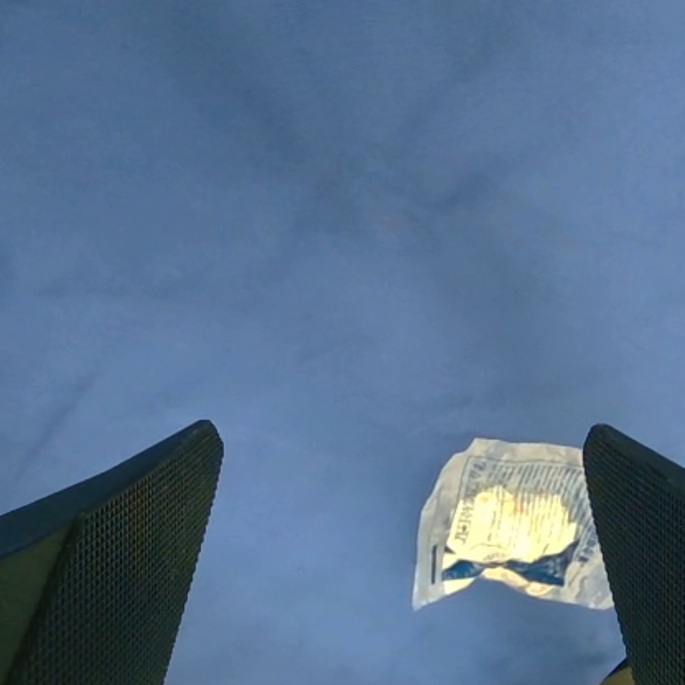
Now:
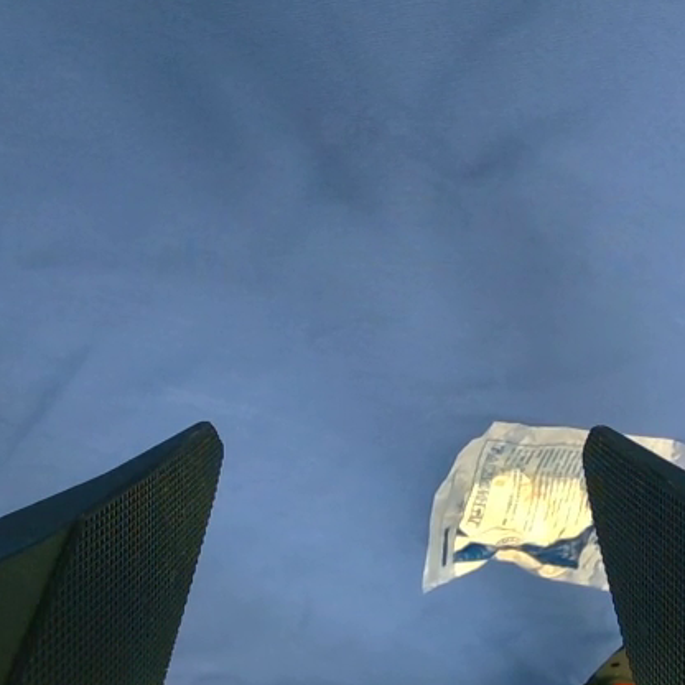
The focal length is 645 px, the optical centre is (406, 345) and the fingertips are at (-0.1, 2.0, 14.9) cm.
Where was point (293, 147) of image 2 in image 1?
[282, 182]
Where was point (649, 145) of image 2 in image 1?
[602, 177]
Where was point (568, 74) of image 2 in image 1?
[524, 116]
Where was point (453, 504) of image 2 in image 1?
[439, 521]
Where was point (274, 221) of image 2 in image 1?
[266, 249]
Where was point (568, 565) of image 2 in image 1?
[554, 583]
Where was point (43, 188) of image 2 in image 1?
[57, 223]
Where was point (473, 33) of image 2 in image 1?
[438, 83]
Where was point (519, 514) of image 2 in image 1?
[503, 530]
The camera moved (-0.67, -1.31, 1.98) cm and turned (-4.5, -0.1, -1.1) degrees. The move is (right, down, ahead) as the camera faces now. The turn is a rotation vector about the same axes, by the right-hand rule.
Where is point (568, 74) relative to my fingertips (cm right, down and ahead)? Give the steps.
Same point in image 1: (524, 116)
Lens distortion: small
Without the rotation = (524, 116) rotated by (4.5, 0.1, 1.1) degrees = (534, 60)
Disparity in x = 534 - 568 = -34 px
Pixels from centre = 534 - 406 = 128 px
Depth = (focal length · move right - pixels from centre · move ahead) / disparity = (645 · (-0.67) - 128 · 1.98) / (-34) = (-432.15 - 253.44) / (-34) = -685.59 / (-34) = 20.2 cm
Right of the camera = (x - centre x) · depth / focal length = (568 - 406) · 20.2 / 645 = 5.1 cm
Down from the camera = (y - centre y) · depth / focal length = (74 - 345) · 20.2 / 645 = -8.5 cm
Offset = (right, down, depth) - fingertips = (5.1, -8.5, 20.2) - (-0.1, 2.0, 14.9) = (5.2, -10.5, 5.3) cm
Between the fingers? no
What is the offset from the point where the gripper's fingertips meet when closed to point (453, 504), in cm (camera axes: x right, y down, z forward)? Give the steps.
Same point in image 1: (439, 521)
Lens distortion: small
Without the rotation = (439, 521) rotated by (4.5, 0.1, 1.1) degrees = (437, 468)
Disparity in y = 468 - 504 = -36 px
Pixels from centre = 468 - 345 = 123 px
Depth = (focal length · move down - pixels from centre · move ahead) / disparity = (645 · (-1.31) - 123 · 1.98) / (-36) = (-844.95 - 243.54) / (-36) = -1088.49 / (-36) = 30.2 cm
Right of the camera = (x - centre x) · depth / focal length = (453 - 406) · 30.2 / 645 = 2.2 cm
Down from the camera = (y - centre y) · depth / focal length = (504 - 345) · 30.2 / 645 = 7.4 cm
Offset = (right, down, depth) - fingertips = (2.2, 7.4, 30.2) - (-0.1, 2.0, 14.9) = (2.3, 5.4, 15.3) cm
Between the fingers? no
